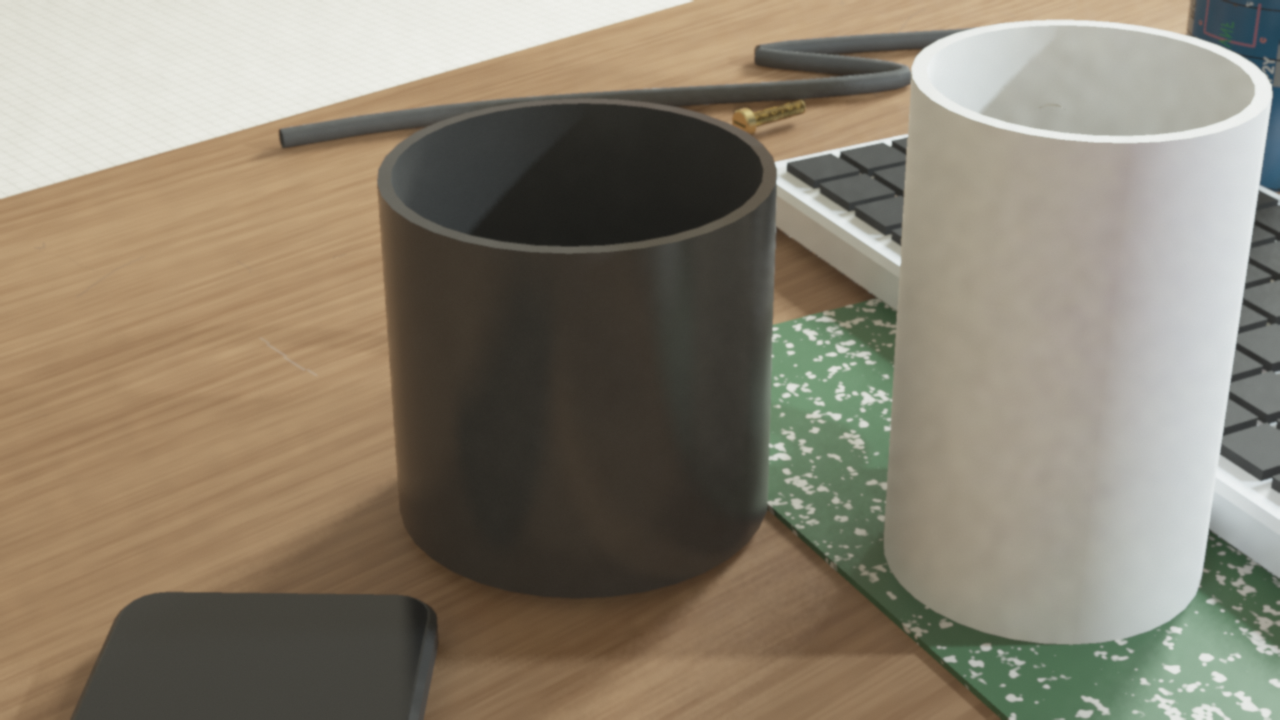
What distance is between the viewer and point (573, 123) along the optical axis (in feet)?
1.596

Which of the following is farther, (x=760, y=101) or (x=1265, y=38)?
(x=760, y=101)

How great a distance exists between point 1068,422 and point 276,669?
0.545 feet

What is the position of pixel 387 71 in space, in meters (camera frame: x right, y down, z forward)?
(-0.343, -0.392, 2.798)

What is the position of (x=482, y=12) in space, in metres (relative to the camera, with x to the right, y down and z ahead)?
(-0.231, -0.509, 3.019)

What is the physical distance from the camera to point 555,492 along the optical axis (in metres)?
0.437

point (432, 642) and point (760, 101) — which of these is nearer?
point (432, 642)

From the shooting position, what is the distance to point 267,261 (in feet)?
1.992

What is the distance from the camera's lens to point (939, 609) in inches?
17.43

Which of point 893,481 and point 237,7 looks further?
point 237,7

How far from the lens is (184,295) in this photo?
587mm

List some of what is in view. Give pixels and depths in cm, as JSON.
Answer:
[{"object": "mug", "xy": [580, 353], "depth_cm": 42.1}]

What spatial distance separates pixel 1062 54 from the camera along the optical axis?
44.3cm

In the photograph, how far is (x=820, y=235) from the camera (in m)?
0.596

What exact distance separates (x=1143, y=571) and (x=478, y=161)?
177mm

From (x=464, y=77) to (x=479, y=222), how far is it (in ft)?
0.875

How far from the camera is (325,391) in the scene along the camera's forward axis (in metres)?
0.536

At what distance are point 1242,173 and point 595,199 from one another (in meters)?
0.161
